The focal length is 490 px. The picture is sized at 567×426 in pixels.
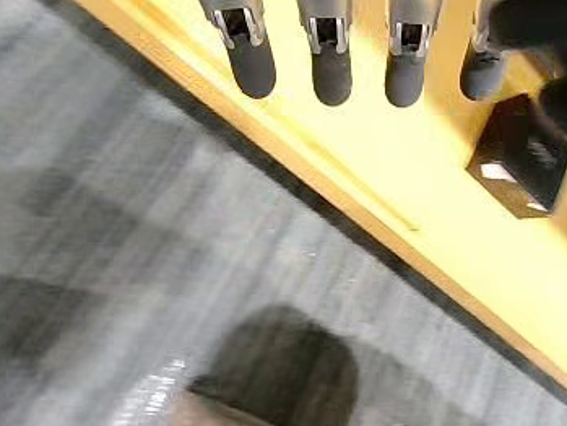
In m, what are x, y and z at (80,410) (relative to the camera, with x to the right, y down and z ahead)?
(-0.194, 0.193, 0.539)

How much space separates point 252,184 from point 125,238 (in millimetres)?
155

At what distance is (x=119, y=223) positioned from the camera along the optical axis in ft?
1.823

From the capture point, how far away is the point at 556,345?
54.9 cm

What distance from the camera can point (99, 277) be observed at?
54.7 centimetres

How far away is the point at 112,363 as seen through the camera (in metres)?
0.551

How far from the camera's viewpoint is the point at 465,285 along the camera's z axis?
49.4cm

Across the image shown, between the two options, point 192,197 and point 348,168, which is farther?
point 192,197

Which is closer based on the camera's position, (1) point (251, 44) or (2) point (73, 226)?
(1) point (251, 44)

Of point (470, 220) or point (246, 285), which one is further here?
point (246, 285)

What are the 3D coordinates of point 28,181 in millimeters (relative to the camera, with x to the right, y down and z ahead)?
(-242, -33, 523)

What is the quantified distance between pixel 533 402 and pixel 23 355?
0.789 m

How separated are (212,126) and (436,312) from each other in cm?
44.2

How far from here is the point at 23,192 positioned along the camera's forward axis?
521 millimetres

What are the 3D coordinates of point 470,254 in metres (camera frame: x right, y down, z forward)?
(0.200, 0.045, 0.501)

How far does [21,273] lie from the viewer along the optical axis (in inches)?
20.50

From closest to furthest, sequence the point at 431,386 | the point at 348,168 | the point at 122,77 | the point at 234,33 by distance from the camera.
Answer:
the point at 234,33 → the point at 348,168 → the point at 122,77 → the point at 431,386

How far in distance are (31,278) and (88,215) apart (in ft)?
0.250

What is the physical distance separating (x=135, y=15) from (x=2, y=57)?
0.691 feet

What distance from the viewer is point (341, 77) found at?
0.551 feet

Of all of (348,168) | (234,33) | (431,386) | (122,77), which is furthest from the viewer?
(431,386)

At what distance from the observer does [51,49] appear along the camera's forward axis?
0.533m

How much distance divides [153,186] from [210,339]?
0.608ft
